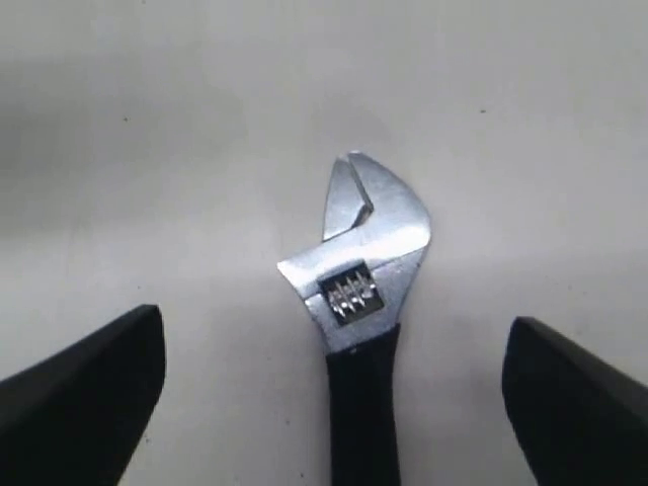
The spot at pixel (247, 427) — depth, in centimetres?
15.8 centimetres
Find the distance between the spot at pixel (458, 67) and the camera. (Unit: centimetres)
16.9 centimetres
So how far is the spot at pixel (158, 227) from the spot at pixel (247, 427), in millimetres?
72 millimetres
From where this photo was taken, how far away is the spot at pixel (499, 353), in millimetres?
154 millimetres
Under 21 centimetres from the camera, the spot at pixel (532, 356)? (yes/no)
yes
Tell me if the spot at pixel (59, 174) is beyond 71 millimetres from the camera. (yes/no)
yes
